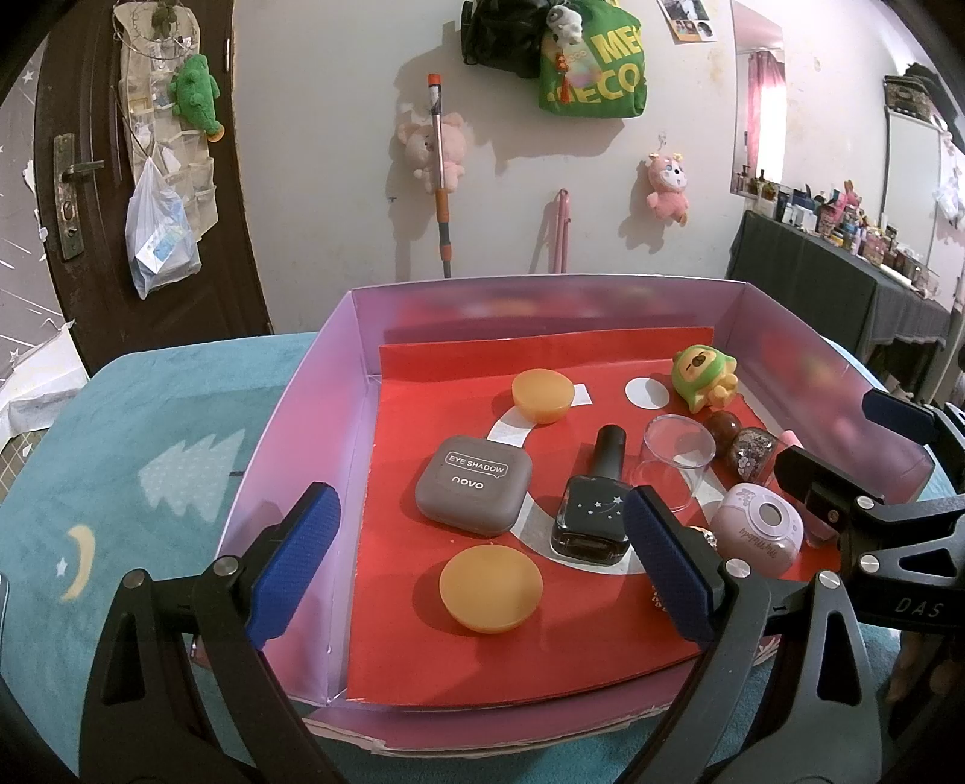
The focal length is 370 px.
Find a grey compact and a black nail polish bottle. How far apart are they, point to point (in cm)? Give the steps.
Grey compact: at (474, 485), depth ≈ 16.0 cm
Black nail polish bottle: at (588, 532), depth ≈ 13.6 cm
Offset across the image ≈ 4.8 cm
Depth offset = 16.0 - 13.6 = 2.4 cm
Distance = √(offset across the image² + depth offset²) = √(4.8² + 2.4²) = 5.4 cm
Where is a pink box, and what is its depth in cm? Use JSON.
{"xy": [316, 436], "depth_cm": 15.7}
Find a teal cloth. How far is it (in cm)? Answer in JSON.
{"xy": [169, 469], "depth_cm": 18.2}
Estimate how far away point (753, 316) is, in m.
0.239
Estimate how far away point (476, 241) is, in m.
1.135
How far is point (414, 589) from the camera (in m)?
0.134
